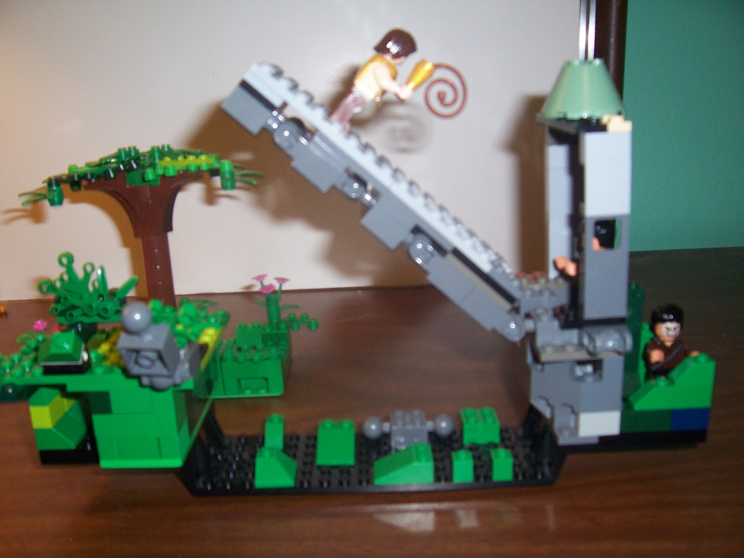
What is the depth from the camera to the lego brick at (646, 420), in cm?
29.1
